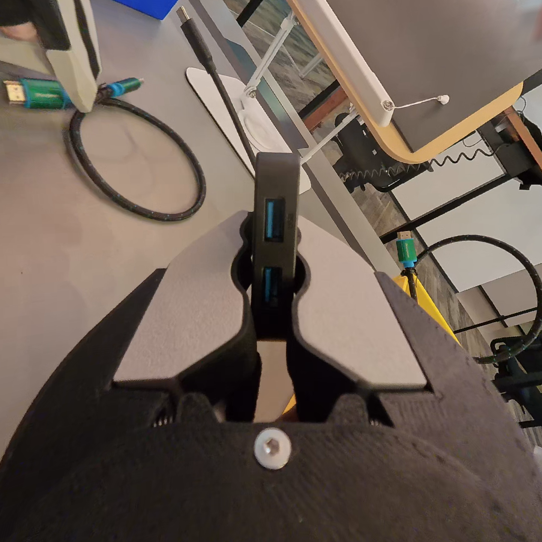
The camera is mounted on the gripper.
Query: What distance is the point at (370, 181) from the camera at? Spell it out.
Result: sixty-seven inches
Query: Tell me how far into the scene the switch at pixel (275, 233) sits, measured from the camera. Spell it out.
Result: four inches
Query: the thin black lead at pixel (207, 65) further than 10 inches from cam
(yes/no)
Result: no
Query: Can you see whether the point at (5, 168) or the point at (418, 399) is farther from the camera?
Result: the point at (5, 168)
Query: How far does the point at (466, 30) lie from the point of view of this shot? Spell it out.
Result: fourteen inches
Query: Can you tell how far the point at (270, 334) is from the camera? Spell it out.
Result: four inches
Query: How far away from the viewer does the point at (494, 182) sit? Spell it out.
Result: sixty-seven inches
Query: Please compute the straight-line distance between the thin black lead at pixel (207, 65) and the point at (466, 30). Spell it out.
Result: fifteen inches
